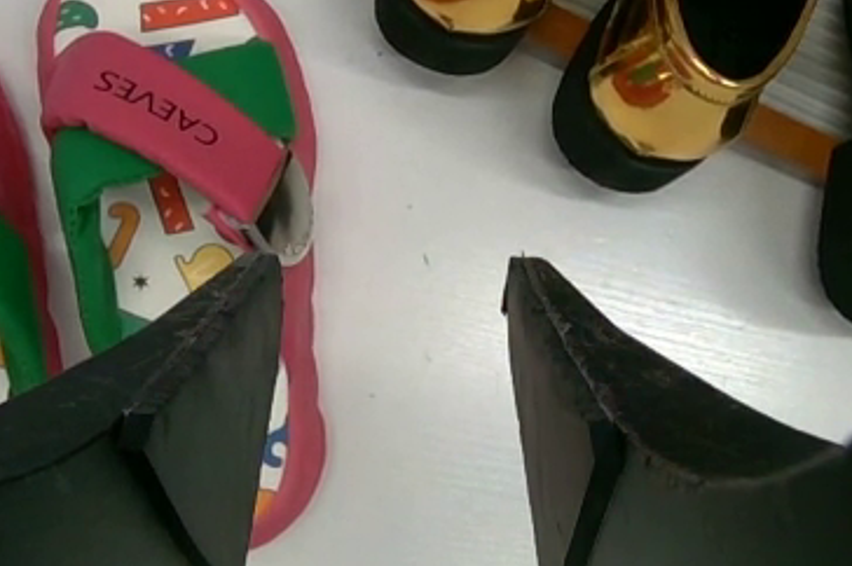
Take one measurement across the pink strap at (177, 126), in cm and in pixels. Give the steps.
Real size: about 9.1 cm
Opposite edges: (52, 68), (279, 174)
Size in pixels = sqrt((279 - 52)^2 + (174 - 68)^2) = 251 px
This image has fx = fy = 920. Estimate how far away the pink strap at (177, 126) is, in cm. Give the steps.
Depth = focal length * real size / size in pixels = 920 * 9.1 / 251 = 33.4 cm
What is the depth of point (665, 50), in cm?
33.4
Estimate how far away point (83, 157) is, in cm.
31.9
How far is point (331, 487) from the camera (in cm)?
39.8
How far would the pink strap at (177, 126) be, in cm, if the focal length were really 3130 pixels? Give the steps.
Depth = focal length * real size / size in pixels = 3130 * 9.1 / 251 = 113.5 cm
